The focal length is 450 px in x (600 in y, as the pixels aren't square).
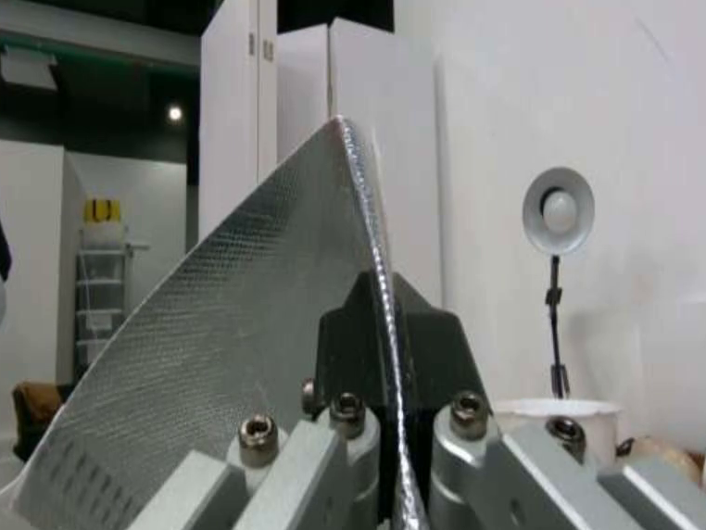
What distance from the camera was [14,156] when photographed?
2.655 meters

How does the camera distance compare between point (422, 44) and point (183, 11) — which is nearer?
point (422, 44)

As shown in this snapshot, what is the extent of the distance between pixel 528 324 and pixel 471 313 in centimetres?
24.3

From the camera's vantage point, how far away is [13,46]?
3658 millimetres

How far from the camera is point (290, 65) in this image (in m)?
1.429

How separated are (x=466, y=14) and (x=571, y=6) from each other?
1.398ft

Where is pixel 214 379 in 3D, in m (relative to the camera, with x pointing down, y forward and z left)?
(0.034, 0.174, 0.054)

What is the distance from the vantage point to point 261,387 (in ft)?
0.574

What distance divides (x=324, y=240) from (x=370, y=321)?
0.053 meters

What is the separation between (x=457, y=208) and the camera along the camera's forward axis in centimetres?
149.7

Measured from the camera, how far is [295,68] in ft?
4.684

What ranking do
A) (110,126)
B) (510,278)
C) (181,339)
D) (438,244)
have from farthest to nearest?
1. (110,126)
2. (438,244)
3. (510,278)
4. (181,339)

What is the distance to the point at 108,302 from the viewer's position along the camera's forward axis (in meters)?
3.251

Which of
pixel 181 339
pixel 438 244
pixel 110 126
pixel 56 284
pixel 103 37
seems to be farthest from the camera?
pixel 110 126

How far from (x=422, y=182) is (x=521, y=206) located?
37.1cm

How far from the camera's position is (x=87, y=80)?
168.36 inches

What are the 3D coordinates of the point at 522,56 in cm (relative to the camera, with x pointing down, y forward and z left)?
(-42.5, 123.9, -45.9)

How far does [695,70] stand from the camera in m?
0.841

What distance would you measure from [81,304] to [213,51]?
96.71 inches

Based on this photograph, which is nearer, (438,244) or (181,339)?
(181,339)

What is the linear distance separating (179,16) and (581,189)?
3869 mm

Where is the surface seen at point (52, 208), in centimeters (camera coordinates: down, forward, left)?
(-26.1, 270.4, 183.8)
